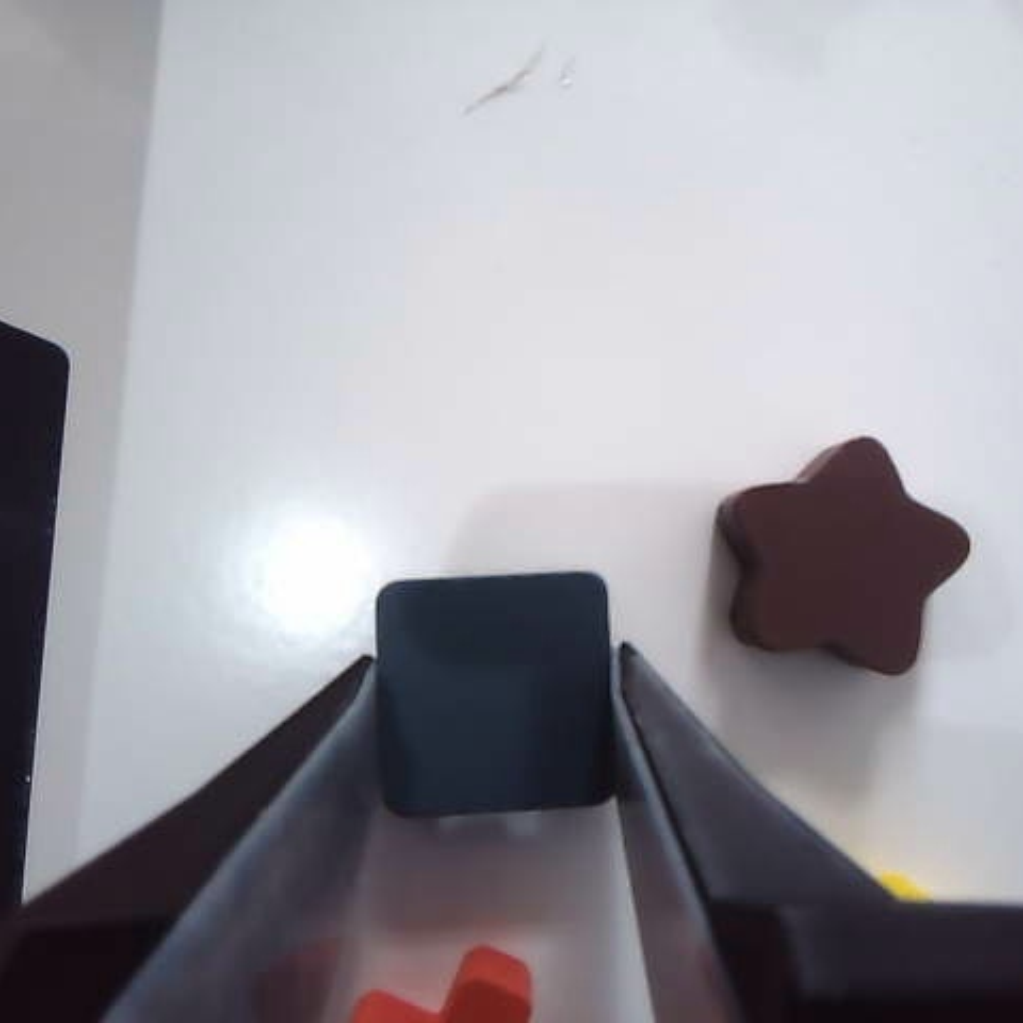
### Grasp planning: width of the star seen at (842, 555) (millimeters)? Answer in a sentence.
From the image, the width of the star seen at (842, 555) is estimated at 32 millimeters.

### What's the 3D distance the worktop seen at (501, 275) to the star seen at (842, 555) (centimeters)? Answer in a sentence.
Taking depth into account, the worktop seen at (501, 275) and the star seen at (842, 555) are 6.4 centimeters apart.

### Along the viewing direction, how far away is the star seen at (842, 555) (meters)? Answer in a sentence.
The distance between the lens and the star seen at (842, 555) is 0.134 meters.

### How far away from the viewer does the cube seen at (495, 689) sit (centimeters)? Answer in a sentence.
Looking through the camera, the cube seen at (495, 689) is about 12.8 centimeters away.

